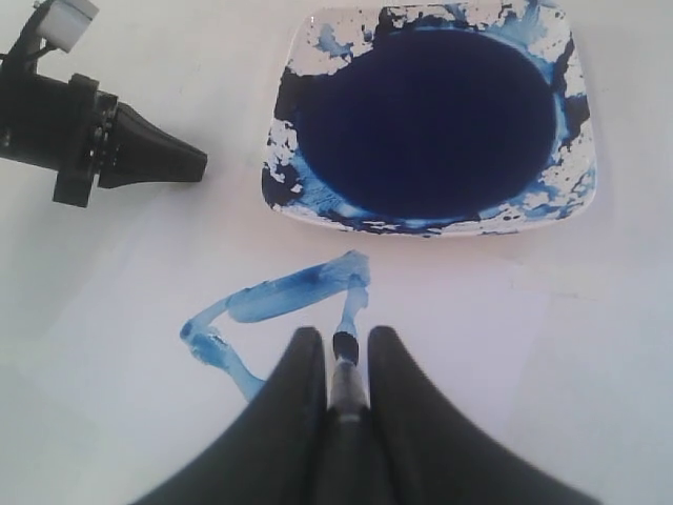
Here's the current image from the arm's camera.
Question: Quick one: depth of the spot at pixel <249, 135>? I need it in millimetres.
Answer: 439 millimetres

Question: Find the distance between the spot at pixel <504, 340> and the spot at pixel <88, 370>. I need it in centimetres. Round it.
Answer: 27 centimetres

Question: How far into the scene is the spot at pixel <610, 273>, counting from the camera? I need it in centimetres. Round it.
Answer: 33 centimetres

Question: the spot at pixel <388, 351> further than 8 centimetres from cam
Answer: Yep

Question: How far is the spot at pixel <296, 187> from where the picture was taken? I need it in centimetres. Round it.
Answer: 39 centimetres

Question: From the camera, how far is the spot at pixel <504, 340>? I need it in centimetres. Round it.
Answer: 32 centimetres

